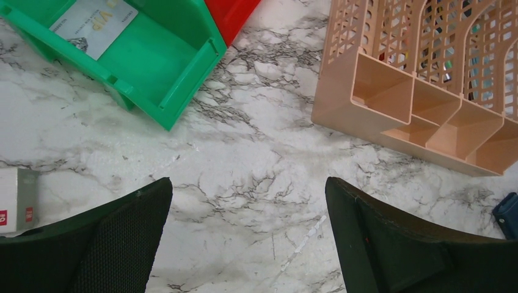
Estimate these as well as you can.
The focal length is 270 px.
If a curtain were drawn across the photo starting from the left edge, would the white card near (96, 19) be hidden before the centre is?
yes
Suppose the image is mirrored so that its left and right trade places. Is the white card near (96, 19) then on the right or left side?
right
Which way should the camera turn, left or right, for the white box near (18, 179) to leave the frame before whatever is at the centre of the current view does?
right
